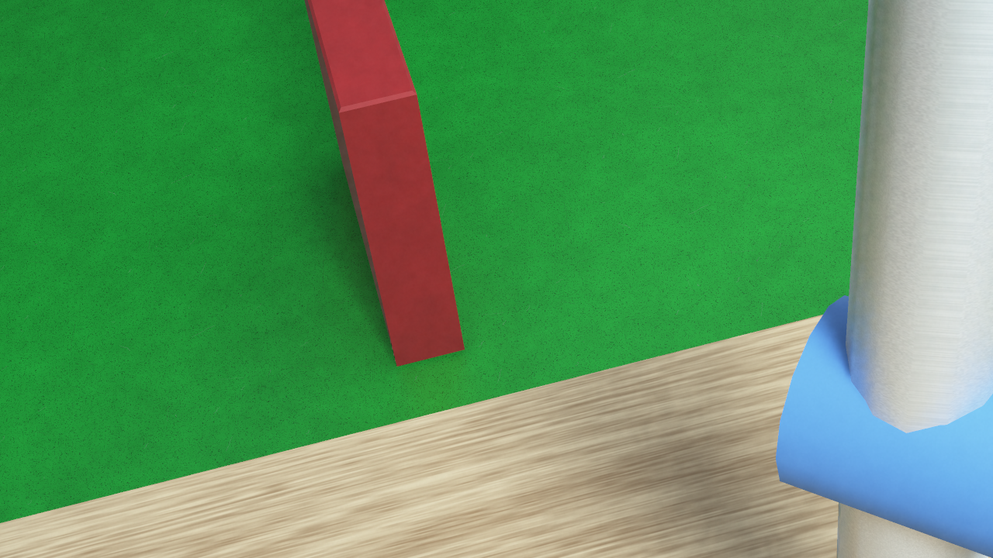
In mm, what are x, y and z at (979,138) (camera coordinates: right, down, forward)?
(114, -33, 383)

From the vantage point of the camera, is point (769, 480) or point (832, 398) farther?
point (769, 480)

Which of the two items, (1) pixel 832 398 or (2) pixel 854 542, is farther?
(2) pixel 854 542

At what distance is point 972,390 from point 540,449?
1.052 ft

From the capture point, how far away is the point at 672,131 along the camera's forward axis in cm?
238.8

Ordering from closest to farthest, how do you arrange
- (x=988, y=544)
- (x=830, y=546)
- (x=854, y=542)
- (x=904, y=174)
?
(x=904, y=174) < (x=988, y=544) < (x=854, y=542) < (x=830, y=546)

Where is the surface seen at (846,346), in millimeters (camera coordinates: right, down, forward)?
(99, 19, 459)

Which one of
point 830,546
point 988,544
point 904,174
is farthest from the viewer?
point 830,546

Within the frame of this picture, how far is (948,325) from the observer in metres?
0.42

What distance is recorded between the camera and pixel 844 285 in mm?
2105

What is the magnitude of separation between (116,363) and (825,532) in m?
1.61

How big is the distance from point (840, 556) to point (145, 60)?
2343mm

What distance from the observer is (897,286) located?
419mm

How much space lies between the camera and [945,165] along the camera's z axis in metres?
0.39

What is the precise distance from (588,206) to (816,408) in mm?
1832

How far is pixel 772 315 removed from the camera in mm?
2080

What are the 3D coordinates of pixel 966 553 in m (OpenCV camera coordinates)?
(0.140, 0.082, 0.483)

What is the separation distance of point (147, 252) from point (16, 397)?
30.2cm

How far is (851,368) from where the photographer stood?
45.4cm

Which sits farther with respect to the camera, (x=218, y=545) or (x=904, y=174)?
(x=218, y=545)

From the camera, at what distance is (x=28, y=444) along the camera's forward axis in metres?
2.07

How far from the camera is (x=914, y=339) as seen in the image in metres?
0.42

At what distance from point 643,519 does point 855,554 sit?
20.7cm
